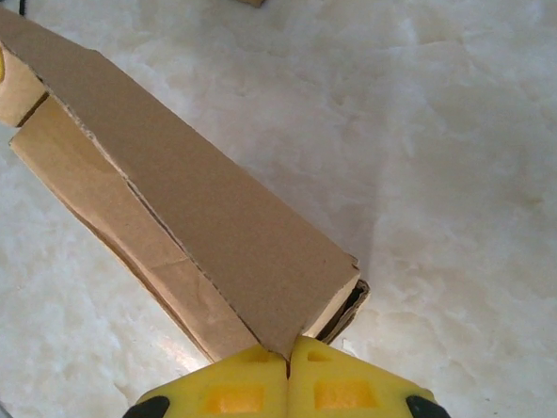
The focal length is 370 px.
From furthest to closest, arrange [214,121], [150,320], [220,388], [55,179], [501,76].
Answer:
[214,121] → [150,320] → [501,76] → [55,179] → [220,388]

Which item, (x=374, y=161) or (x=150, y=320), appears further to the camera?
(x=150, y=320)

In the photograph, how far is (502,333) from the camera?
224 millimetres

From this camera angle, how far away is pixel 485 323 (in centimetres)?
22.8

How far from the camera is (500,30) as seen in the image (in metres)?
0.266

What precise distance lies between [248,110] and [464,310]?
224 millimetres

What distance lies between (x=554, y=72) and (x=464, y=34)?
0.220 ft

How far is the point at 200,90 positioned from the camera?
33.9 centimetres

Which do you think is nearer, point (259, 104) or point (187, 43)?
point (259, 104)

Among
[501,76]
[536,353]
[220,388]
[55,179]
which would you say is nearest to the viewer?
[220,388]

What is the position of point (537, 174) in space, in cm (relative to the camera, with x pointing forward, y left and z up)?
(23.8, -16.9, 2.2)

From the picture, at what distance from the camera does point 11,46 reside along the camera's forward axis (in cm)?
12.9

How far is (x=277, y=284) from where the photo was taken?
0.092 m

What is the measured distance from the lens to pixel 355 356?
0.248m

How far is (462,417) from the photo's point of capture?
0.724ft

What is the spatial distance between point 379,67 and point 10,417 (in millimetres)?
434

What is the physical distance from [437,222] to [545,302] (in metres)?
0.079

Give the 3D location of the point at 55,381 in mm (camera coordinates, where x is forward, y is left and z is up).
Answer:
(317, 194, -150)

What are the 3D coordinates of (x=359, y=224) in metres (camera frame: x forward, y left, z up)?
(0.267, -0.059, -0.011)

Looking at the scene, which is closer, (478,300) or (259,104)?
(478,300)

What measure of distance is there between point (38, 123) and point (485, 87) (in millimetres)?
273

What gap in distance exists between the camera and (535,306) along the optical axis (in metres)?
0.222

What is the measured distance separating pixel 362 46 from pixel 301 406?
0.295m
